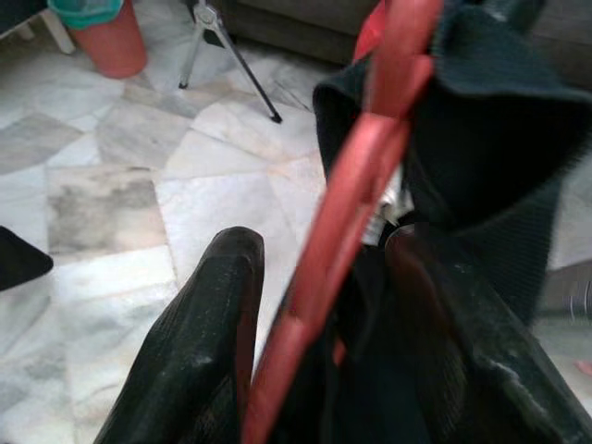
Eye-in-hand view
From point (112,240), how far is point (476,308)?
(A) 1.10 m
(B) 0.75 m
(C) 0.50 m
(A) 1.10 m
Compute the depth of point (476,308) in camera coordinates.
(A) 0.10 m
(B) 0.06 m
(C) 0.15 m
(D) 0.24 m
(B) 0.06 m
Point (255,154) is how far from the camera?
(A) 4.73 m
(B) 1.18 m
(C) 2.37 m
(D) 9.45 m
(B) 1.18 m
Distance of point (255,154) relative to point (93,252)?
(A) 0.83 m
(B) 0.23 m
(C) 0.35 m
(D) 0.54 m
(D) 0.54 m
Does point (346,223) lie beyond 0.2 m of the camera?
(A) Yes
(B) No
(B) No
